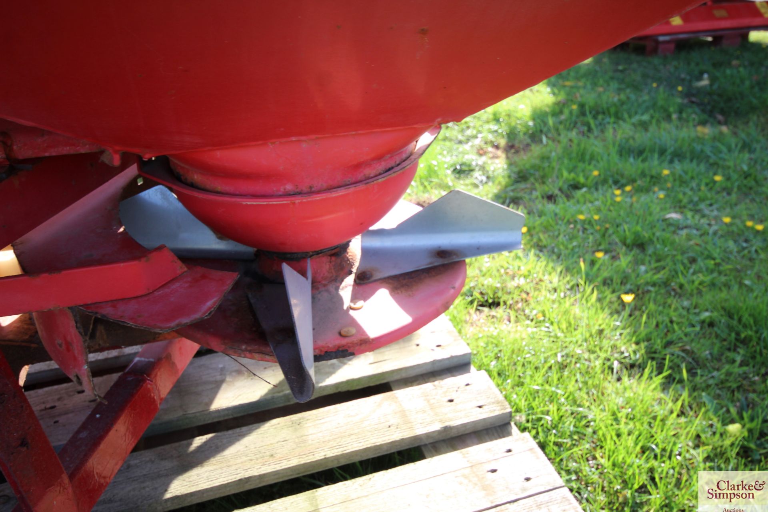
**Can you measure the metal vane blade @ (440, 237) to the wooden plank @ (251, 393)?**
They're about 0.365 metres apart.

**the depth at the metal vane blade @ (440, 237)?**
Approximately 1.133 metres.

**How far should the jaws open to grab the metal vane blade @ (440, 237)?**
roughly 0.082 metres

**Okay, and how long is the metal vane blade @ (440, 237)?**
Around 0.223 metres long.

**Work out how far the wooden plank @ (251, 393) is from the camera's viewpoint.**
I'd say 1.233 metres.

